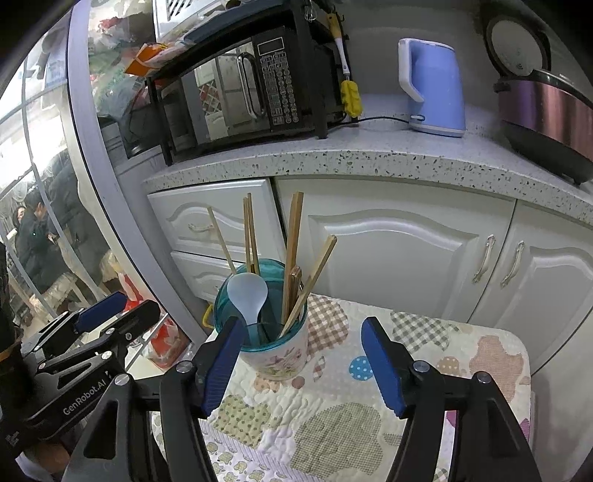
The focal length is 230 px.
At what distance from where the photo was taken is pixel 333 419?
9.84 inches

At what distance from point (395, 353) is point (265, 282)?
22.4 cm

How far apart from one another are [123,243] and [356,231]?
0.66 m

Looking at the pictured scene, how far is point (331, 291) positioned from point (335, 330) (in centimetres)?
17.9

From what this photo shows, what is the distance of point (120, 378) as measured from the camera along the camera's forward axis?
0.06 metres

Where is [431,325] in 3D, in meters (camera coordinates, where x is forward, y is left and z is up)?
(0.333, -0.226, -0.106)

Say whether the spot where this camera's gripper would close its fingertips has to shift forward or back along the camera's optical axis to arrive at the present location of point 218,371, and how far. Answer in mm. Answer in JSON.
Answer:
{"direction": "back", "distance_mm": 47}

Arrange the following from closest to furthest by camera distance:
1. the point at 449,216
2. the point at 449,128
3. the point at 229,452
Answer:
the point at 229,452 < the point at 449,216 < the point at 449,128

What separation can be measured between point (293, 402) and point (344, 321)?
160mm

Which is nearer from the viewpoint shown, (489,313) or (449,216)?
(449,216)

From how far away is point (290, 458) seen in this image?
212mm

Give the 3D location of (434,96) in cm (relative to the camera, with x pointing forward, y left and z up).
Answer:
(33.9, -30.2, 37.0)

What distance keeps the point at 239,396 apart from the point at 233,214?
359 mm

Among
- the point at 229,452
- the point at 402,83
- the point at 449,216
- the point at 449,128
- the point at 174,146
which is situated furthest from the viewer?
the point at 174,146

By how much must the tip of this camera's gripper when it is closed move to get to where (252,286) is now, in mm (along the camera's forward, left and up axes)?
(165, 62, 6)

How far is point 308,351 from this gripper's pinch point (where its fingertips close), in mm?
238

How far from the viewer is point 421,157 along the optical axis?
258 mm

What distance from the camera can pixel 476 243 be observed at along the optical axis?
311 millimetres

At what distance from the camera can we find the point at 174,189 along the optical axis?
0.51 metres

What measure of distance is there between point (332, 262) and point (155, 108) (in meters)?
0.70

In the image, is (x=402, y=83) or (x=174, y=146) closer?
(x=402, y=83)

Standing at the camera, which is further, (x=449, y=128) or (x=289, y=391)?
(x=449, y=128)

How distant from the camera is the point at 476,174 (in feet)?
0.76

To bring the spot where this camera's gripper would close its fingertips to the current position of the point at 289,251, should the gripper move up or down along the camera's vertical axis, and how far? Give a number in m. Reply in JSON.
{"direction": "up", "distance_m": 0.050}

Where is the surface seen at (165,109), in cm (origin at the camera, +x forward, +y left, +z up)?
(47.7, 39.7, 45.6)

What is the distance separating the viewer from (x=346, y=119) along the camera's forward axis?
60.6cm

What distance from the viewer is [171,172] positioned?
486 millimetres
